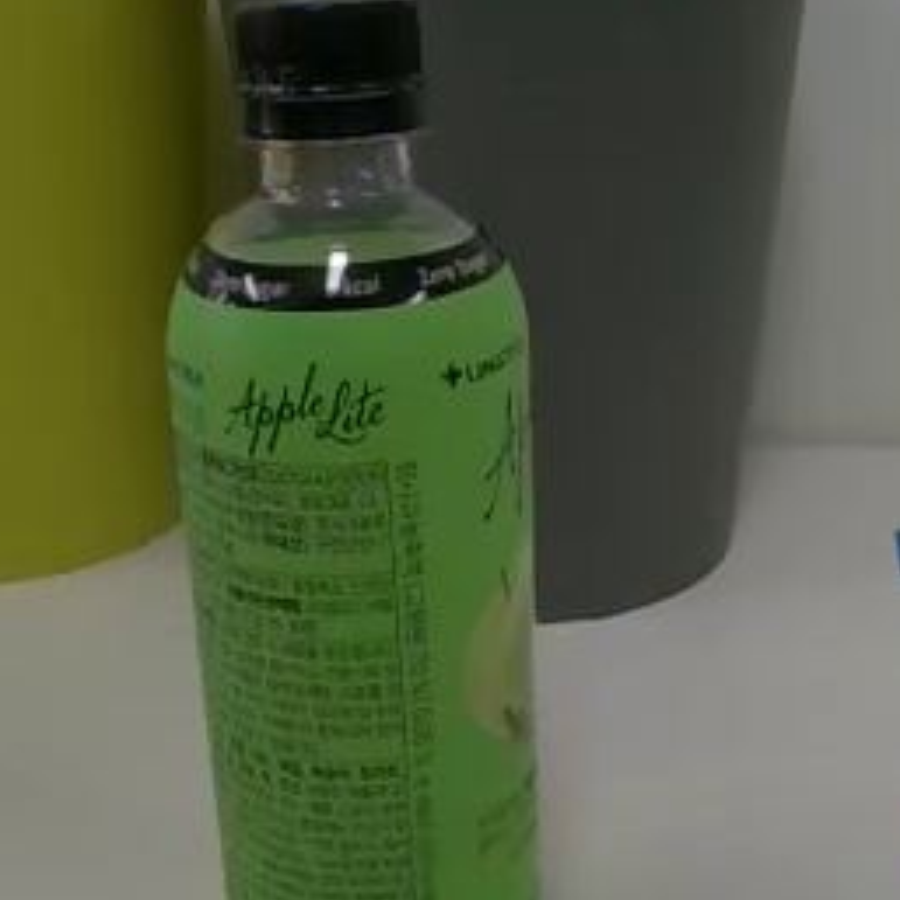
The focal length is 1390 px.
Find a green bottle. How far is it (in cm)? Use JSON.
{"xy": [348, 393], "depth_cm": 21.4}
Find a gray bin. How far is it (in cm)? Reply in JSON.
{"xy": [621, 106], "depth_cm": 38.2}
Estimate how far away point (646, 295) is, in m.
0.41
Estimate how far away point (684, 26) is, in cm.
37.7
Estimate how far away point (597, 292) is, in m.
0.41
